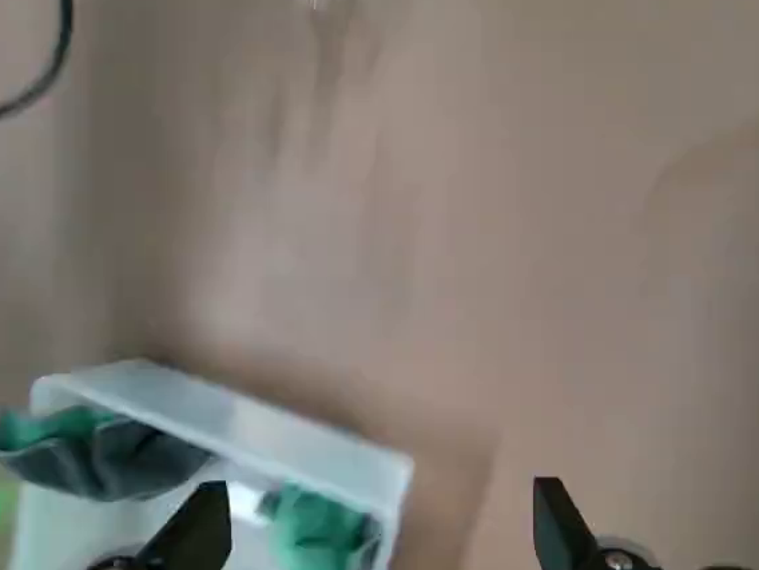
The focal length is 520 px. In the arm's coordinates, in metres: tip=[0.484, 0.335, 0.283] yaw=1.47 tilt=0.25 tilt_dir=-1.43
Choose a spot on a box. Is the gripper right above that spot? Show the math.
Box: at (251, 432)
Where the gripper would land: (487, 309)
Offset right in the image ≈ -0.197 m
Offset up in the image ≈ -0.109 m
Image right, in the arm's axes = (cos(yaw), sin(yaw)) = (cos(1.47), sin(1.47)) = (0.101, 0.995)
Image up, in the arm's axes = (-sin(yaw), cos(yaw)) = (-0.995, 0.101)
Move = offset right × image right + offset up × image up = -0.197 × (0.101, 0.995) + (-0.109) × (-0.995, 0.101) = (0.089, -0.207) m
Goal = tip + move = (0.484, 0.335) + (0.089, -0.207) = (0.573, 0.128) m
Distance to move = √(0.089² + (-0.207)²) = 0.225 m
Lined up (within 0.02 m)? 0.225 ≥ 0.02, so no
